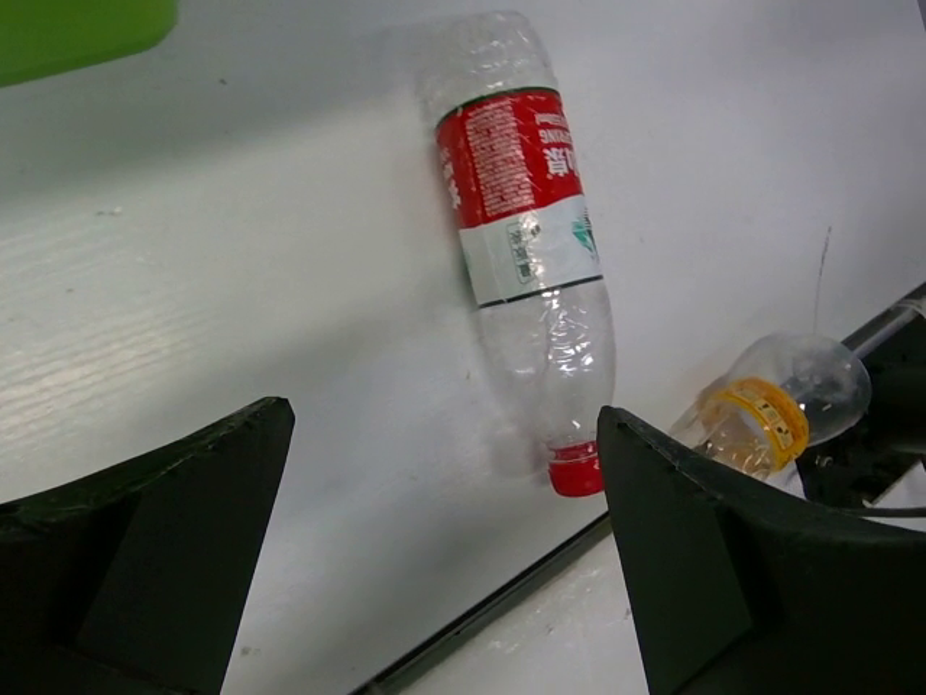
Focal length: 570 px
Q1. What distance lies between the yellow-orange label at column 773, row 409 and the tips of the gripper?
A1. ~0.255 m

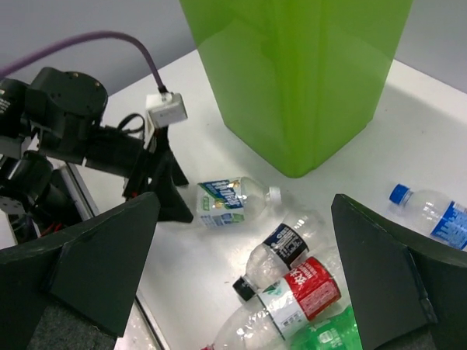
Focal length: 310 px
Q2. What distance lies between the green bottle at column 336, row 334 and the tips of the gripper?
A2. ~0.277 m

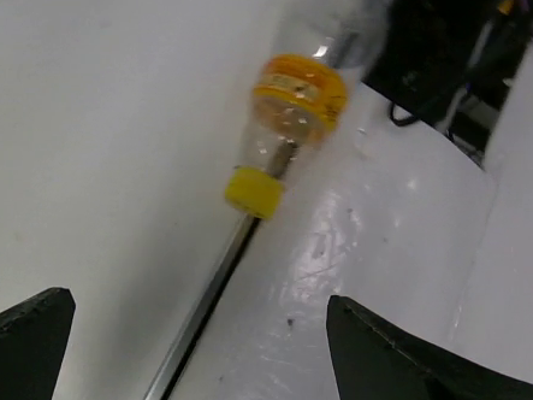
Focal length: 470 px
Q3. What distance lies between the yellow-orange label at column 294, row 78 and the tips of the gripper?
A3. ~0.167 m

